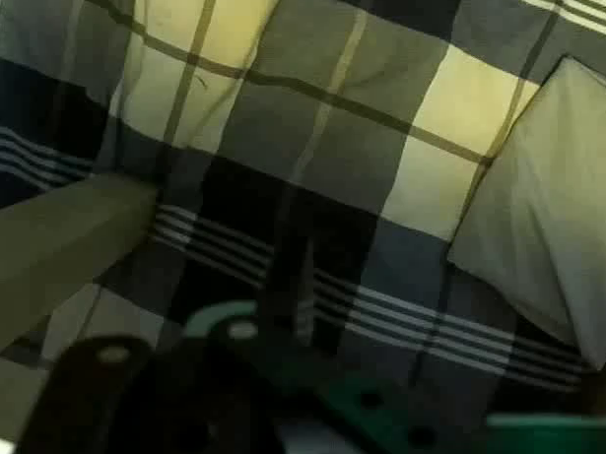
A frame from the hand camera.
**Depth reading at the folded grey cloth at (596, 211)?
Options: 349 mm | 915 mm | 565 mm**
565 mm

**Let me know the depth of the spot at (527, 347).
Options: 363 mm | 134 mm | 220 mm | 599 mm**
599 mm

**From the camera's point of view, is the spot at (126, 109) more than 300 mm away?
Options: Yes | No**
Yes

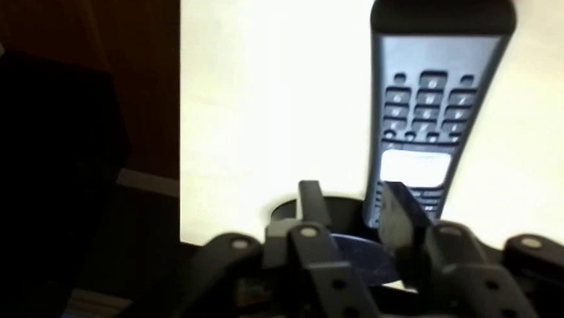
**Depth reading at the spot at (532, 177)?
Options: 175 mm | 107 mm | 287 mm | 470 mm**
287 mm

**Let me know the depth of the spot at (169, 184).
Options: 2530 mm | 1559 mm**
2530 mm

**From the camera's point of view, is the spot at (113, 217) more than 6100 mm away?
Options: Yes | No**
No

